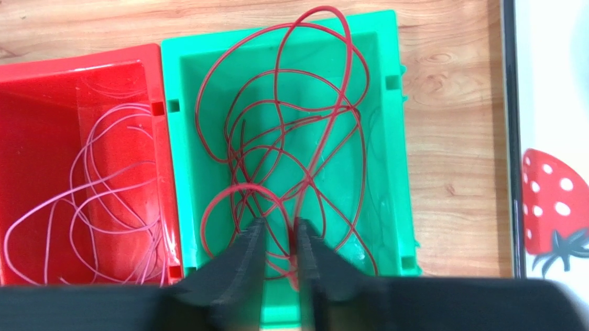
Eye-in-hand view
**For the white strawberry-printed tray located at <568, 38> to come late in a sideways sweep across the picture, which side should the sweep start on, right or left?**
left

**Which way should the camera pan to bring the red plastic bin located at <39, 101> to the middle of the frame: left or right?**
left

